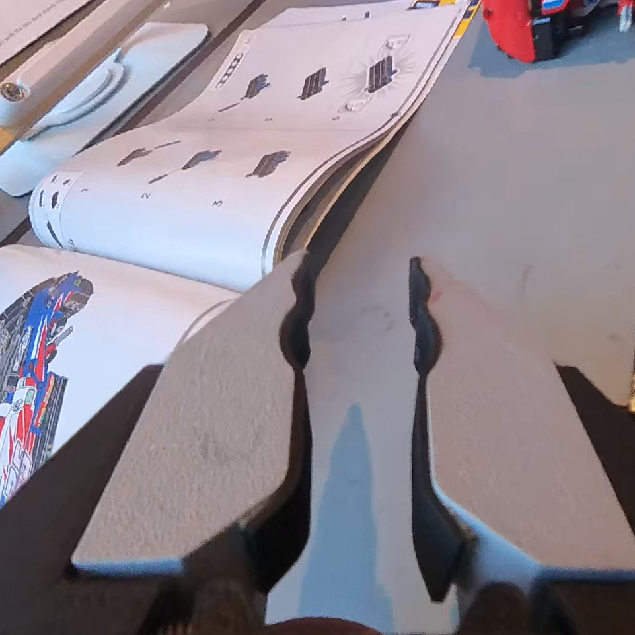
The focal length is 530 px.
I need to know: is the point at (6, 76) nearer the camera than the point at (239, 478) is? Yes or no?
Answer:
no
which of the point at (631, 41) and the point at (587, 524) does the camera see from farther away
Answer:
the point at (631, 41)
Measured from the camera, is the point at (614, 110) farther than the point at (114, 593)? Yes or no?
Answer:
yes
Length of the straight line joining the point at (614, 110) and the point at (6, 76)?
Answer:
35.8 centimeters
How much distance separates the camera from the point at (32, 593)?
Answer:
6.4 centimeters
